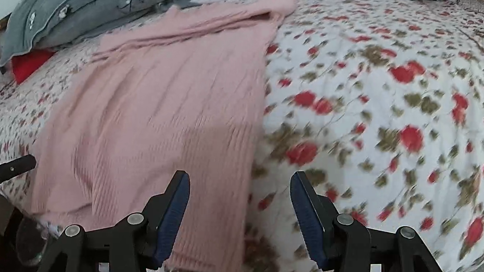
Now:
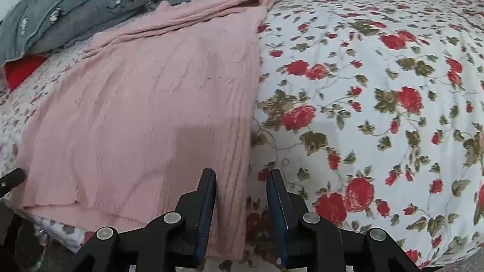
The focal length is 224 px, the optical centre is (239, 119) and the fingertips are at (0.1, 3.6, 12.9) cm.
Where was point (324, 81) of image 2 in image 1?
[329, 116]
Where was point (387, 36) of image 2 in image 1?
[396, 68]
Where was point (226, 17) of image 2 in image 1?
[236, 31]
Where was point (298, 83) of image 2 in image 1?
[304, 116]
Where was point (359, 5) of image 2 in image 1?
[370, 25]
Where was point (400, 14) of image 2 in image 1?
[411, 38]
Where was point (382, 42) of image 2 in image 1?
[391, 76]
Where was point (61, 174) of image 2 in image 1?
[66, 181]
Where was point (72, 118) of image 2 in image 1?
[79, 126]
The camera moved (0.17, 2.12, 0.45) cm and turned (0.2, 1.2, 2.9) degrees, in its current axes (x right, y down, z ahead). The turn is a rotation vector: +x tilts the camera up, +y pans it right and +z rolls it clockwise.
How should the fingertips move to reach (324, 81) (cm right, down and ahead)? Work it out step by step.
Same point in image 1: (329, 116)
Lens distortion: small
Corrected for the turn = (329, 116) rotated by (-0.2, -1.2, -2.9) degrees = (323, 112)
Parallax in y = 112 − 81 = 31 px
Pixels from centre = 112 − 119 = -7 px
Depth = (focal length × move down − pixels from centre × move ahead) / parallax = (224 × 2.12 − (-7) × 0.45) / 31 = (474.88 − (-3.15)) / 31 = 478.03 / 31 = 15.4 cm
Right of the camera ≈ 6.1 cm
Down from the camera ≈ -2.7 cm
From the fingertips = (right, down, depth) − fingertips = (6.1, -2.7, 15.4) − (0.1, 3.6, 12.9) = (6.0, -6.3, 2.5) cm
Would closing now pinch that exact spot? no
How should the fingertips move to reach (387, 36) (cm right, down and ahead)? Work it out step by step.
Same point in image 1: (396, 68)
Lens distortion: too large to triangulate
Estimated depth ≈ 15.4 cm
Right of the camera ≈ 12.8 cm
Down from the camera ≈ -7.2 cm
From the fingertips = (right, down, depth) − fingertips = (12.8, -7.2, 15.4) − (0.1, 3.6, 12.9) = (12.7, -10.8, 2.5) cm
Would closing now pinch that exact spot? no
